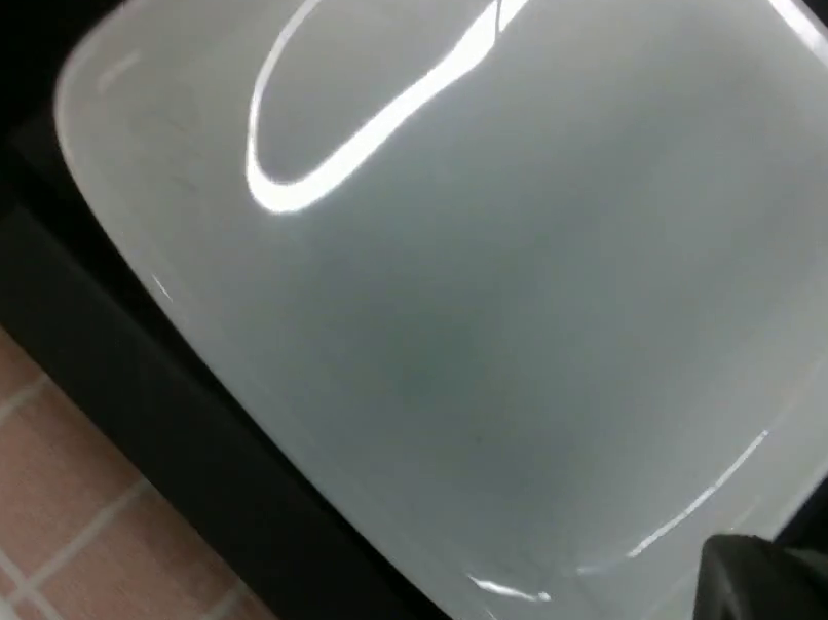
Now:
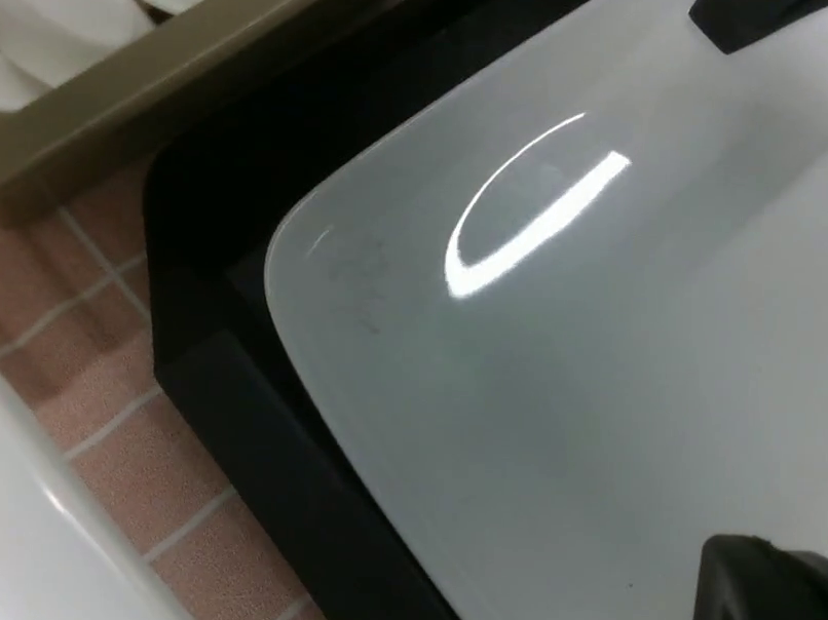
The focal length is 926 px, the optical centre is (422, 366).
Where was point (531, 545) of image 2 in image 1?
[365, 434]
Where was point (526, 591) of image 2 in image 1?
[361, 482]
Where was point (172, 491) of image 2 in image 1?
out of view
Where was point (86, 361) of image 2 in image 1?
out of view
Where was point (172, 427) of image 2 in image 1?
out of view
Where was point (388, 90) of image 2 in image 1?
out of view
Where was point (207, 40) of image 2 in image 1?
out of view
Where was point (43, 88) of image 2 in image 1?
out of view
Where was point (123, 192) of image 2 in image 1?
out of view
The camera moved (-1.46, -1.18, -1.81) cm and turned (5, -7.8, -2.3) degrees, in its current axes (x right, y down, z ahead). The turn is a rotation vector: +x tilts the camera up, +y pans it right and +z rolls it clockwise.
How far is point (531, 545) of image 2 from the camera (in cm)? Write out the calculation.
In image 1: (365, 434)
Lens distortion: small
With the camera's turn undone = (365, 434) rotated by (-5, 7.8, 2.3) degrees = (487, 516)
Disparity in x = 487 − 531 = -44 px
Pixels from centre = 487 − 422 = 65 px
Depth = (focal length × move right − pixels from centre × move ahead) ÷ disparity = (926 × (-1.46) − 65 × (-1.81)) ÷ (-44) = (-1351.96 − (-117.65)) ÷ (-44) = -1234.31 ÷ (-44) = 28.1 cm
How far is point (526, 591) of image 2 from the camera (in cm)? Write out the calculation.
In image 1: (361, 482)
Lens distortion: small
With the camera's turn undone = (361, 482) rotated by (-5, 7.8, 2.3) degrees = (481, 565)
Disparity in x = 481 − 526 = -45 px
Pixels from centre = 481 − 422 = 59 px
Depth = (focal length × move right − pixels from centre × move ahead) ÷ disparity = (926 × (-1.46) − 59 × (-1.81)) ÷ (-45) = (-1351.96 − (-106.79)) ÷ (-45) = -1245.17 ÷ (-45) = 27.7 cm
